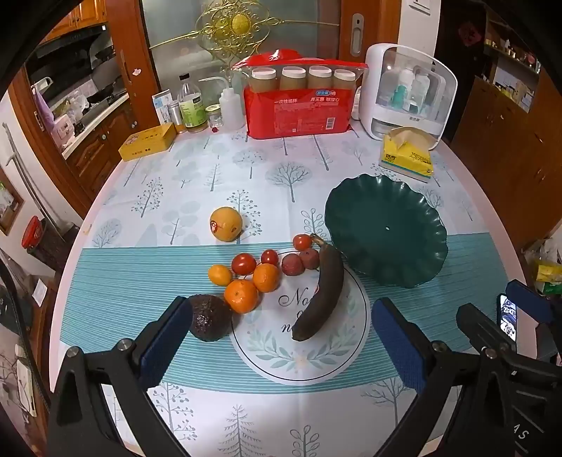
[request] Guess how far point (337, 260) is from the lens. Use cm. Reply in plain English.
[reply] Point (337, 260) has a depth from the camera of 28.7 centimetres.
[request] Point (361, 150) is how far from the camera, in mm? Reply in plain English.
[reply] The distance from the camera to point (361, 150) is 485 millimetres.
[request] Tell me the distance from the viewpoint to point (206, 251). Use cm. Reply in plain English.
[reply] Point (206, 251) is at a depth of 33.5 centimetres.
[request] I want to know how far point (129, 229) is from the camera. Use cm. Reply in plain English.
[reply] Point (129, 229) has a depth from the camera of 36.7 centimetres.
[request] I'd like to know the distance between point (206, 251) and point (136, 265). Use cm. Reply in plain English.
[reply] The straight-line distance between point (206, 251) and point (136, 265) is 13.8 centimetres.
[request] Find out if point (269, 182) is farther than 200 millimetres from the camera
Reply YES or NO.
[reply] YES
